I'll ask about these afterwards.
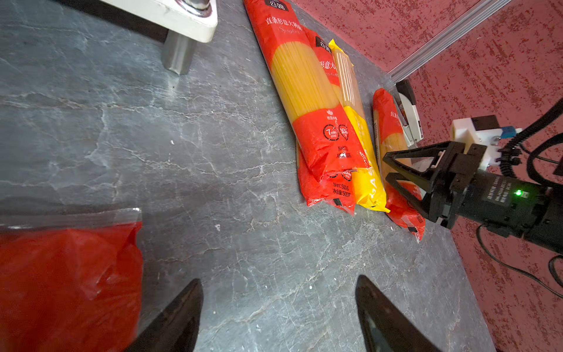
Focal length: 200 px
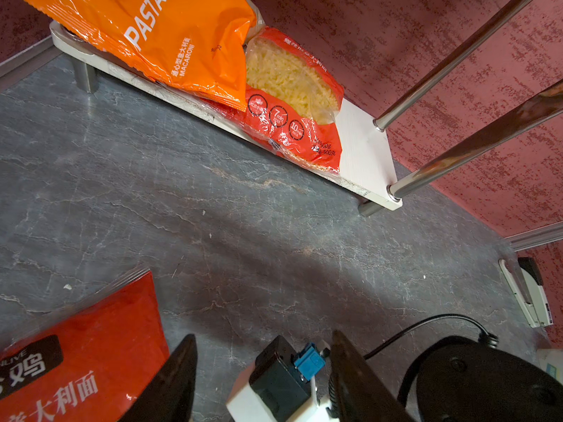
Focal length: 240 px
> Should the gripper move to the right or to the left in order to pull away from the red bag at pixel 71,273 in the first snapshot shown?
Right.
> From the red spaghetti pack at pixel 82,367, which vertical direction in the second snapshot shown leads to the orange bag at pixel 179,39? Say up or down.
Up.
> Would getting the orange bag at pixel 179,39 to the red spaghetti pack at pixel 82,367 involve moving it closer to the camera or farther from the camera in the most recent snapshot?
Closer.
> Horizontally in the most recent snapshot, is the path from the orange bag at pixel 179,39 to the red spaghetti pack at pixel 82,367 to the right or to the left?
Left.
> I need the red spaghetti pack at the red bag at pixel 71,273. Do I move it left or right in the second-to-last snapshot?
Left.
